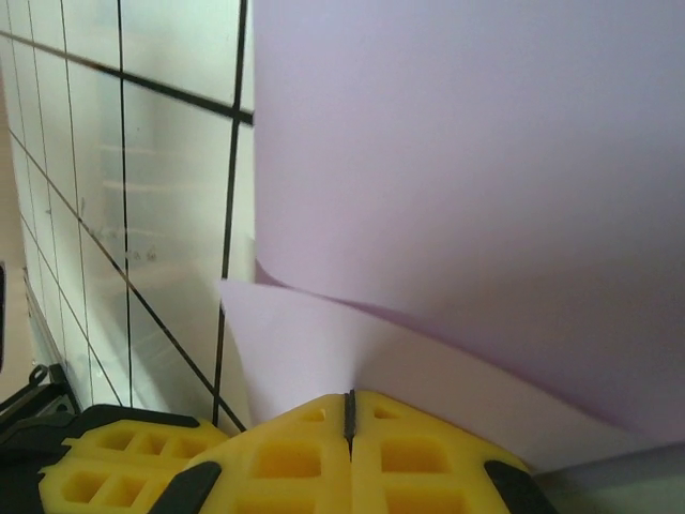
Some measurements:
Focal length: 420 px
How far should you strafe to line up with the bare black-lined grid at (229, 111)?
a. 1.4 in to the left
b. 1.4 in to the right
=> a. 1.4 in to the left
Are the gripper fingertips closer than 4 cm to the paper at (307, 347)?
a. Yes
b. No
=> a. Yes
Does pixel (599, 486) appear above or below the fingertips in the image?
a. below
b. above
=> a. below
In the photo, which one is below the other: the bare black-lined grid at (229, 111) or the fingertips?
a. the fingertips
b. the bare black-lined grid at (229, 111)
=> a. the fingertips
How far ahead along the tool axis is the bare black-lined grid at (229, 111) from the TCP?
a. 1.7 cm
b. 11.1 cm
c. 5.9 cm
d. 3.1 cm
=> c. 5.9 cm
